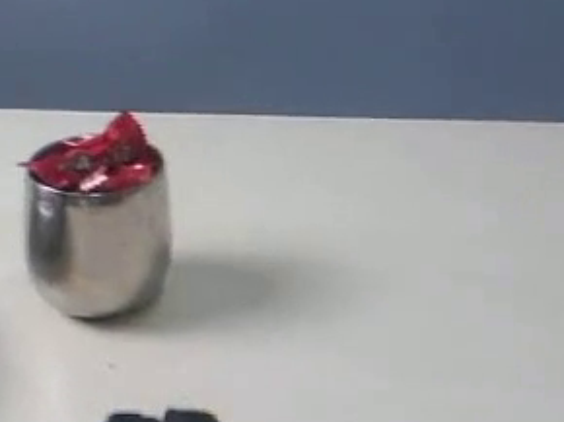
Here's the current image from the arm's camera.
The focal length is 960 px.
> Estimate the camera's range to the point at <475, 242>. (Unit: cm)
Approx. 54.6 centimetres.
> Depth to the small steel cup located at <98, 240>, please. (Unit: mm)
Approx. 431 millimetres.
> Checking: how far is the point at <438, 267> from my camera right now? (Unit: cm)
Approx. 52.3 centimetres.
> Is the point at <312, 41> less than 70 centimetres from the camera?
No.
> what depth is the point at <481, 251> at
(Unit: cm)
Approx. 53.8 centimetres.
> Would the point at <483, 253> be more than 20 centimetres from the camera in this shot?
Yes.
